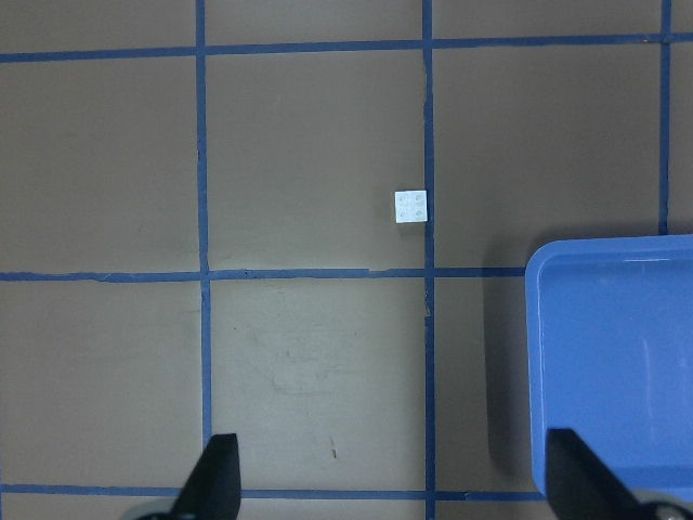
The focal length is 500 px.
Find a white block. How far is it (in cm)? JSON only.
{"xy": [409, 203], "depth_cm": 50.8}
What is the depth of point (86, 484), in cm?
55.3
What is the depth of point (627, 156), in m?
0.519
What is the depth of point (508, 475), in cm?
53.1
